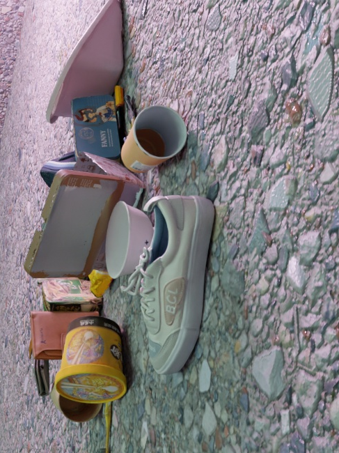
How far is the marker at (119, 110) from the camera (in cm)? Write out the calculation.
Opposite edges: (118, 85), (121, 142)
Real span across the line of sight ~ 10.8 cm
Span in the image = sqrt((121 - 118)**2 + (142 - 85)**2) = 57 px
Focal length ~ 640 px
Depth = focal length * real span / span in the image = 640 * 10.8 / 57 = 121.3 cm
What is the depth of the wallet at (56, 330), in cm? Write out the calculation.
Opposite edges: (30, 314), (98, 314)
Real span across the line of sight ~ 12.6 cm
Span in the image = 98 - 30 = 68 px
Depth = focal length * real span / span in the image = 640 * 12.6 / 68 = 118.6 cm
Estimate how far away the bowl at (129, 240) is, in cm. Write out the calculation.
Opposite edges: (143, 211), (110, 276)
Real span across the line of sight ~ 11.2 cm
Span in the image = sqrt((143 - 110)**2 + (276 - 211)**2) = 73 px
Depth = focal length * real span / span in the image = 640 * 11.2 / 73 = 98.2 cm
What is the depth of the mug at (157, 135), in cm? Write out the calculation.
Opposite edges: (151, 106), (151, 169)
Real span across the line of sight ~ 9.4 cm
Span in the image = 169 - 106 = 63 px
Depth = focal length * real span / span in the image = 640 * 9.4 / 63 = 95.5 cm
